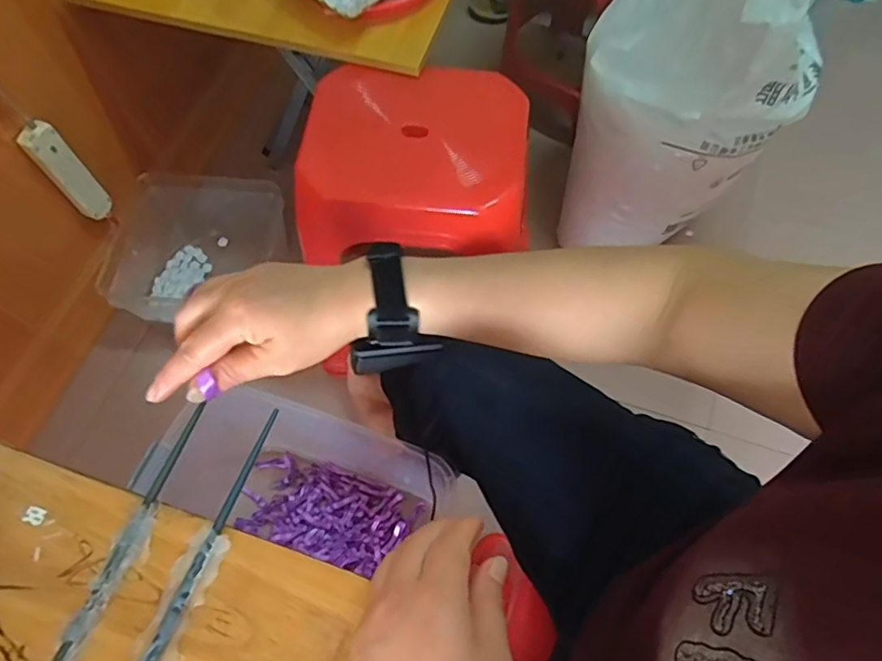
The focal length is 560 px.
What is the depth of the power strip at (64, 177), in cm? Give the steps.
Opposite edges: (24, 124), (109, 218)
Real size ≈ 22.9 cm
Size in the image = √((109 − 24)² + (218 − 124)²) = 127 px
Distance from the camera = focal length × real size ÷ size in the image = 560 × 22.9 ÷ 127 = 101.0 cm
